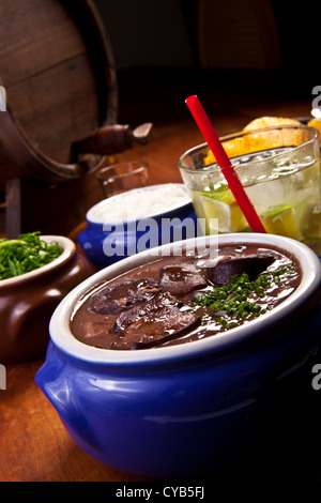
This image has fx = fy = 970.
Which is further into the scene, the red drinking straw or the blue ceramic bowl with rice at pixel (137, 223)? Use a full sentence.

Depth comparison of the red drinking straw and the blue ceramic bowl with rice at pixel (137, 223): the farther is the blue ceramic bowl with rice.

Based on this photo, what's the distance between the blue ceramic bowl with rice at pixel (137, 223) and the red drinking straw at pixel (225, 164)? Use a full sentence.

The vector from the blue ceramic bowl with rice at pixel (137, 223) to the red drinking straw at pixel (225, 164) has a length of 5.3 inches.

Which one is less deep in the scene, the black bean stew or the lime slice in drink at pixel (223, 212)? Use a full sentence.

Between the black bean stew and the lime slice in drink at pixel (223, 212), the one more in the foreground is the black bean stew.

Set the gripper width for the red drinking straw: how wide is it? Use a full sentence.

Side to side, the width of the red drinking straw is about 0.3 inches.

